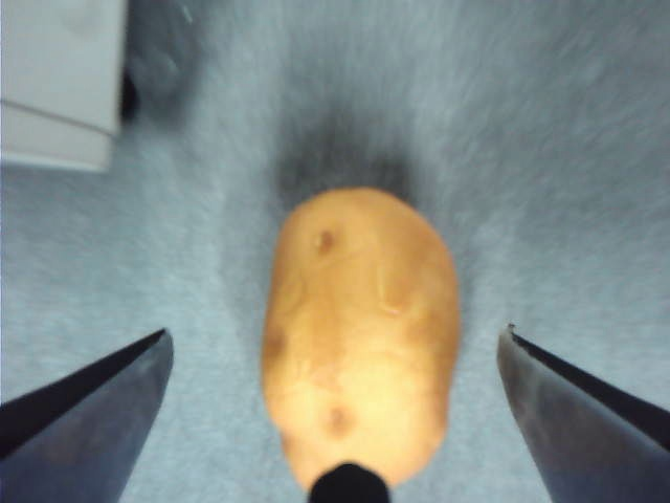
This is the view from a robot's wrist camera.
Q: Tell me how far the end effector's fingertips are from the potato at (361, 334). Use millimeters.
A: The fingertips are 9 millimeters from the potato at (361, 334).
